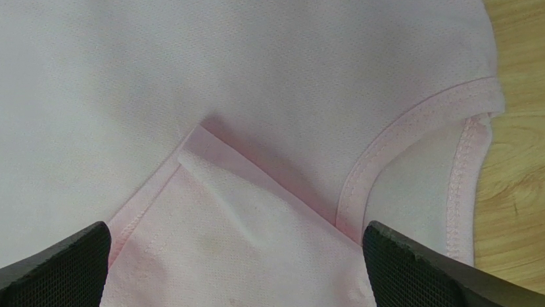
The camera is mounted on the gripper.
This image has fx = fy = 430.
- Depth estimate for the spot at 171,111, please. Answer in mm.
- Somewhere near 226 millimetres.
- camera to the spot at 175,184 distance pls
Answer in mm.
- Looks like 237 millimetres.
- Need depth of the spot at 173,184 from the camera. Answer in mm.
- The spot at 173,184 sits about 238 millimetres away.
